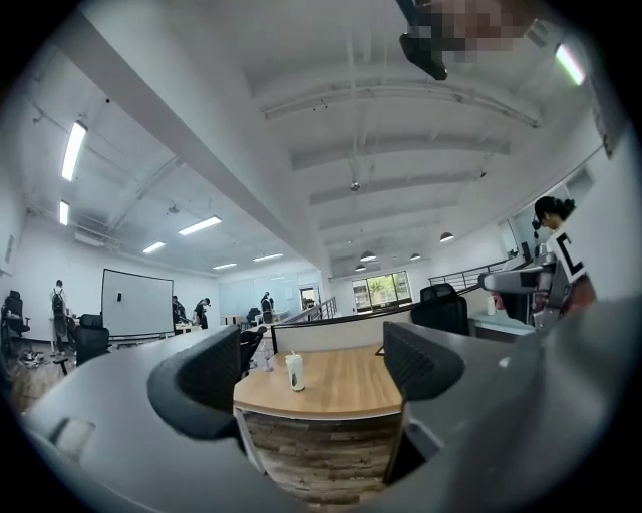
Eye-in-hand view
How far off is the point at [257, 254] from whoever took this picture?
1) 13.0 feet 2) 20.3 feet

2

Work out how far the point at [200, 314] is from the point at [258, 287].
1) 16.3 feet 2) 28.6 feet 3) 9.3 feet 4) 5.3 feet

3

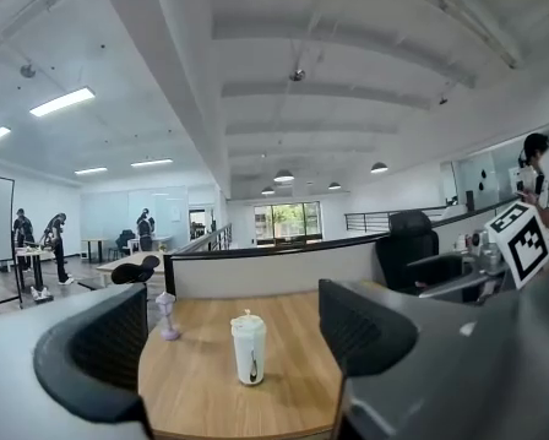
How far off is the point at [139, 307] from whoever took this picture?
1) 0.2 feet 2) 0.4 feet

1

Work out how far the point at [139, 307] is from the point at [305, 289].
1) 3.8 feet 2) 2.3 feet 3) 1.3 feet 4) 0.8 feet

1

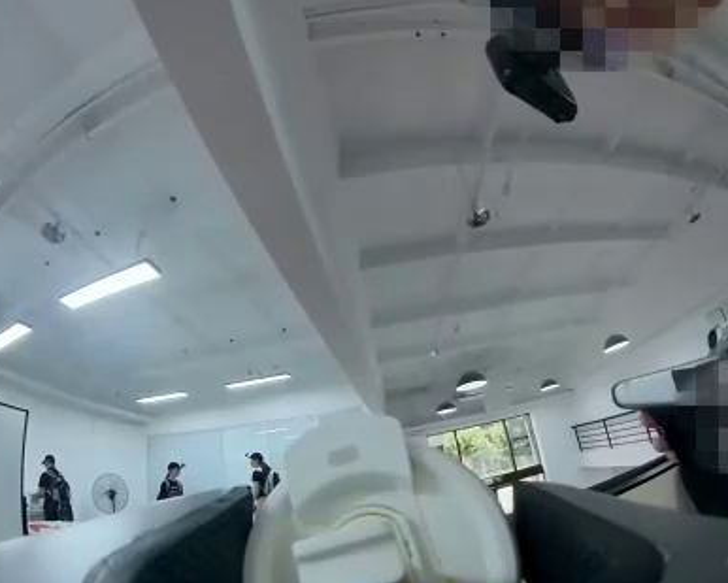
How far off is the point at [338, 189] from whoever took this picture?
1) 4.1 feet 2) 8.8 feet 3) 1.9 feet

2

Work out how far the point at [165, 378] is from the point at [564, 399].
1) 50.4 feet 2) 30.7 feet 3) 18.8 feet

2

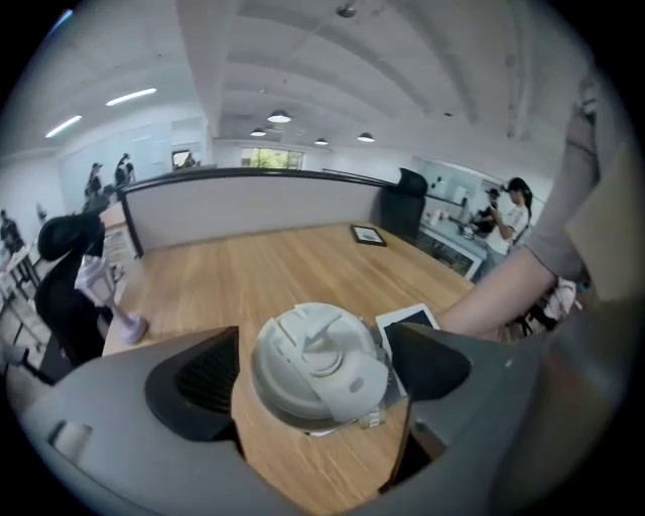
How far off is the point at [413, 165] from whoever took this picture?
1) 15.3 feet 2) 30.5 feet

1

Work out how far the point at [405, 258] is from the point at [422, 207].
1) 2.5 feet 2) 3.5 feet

1

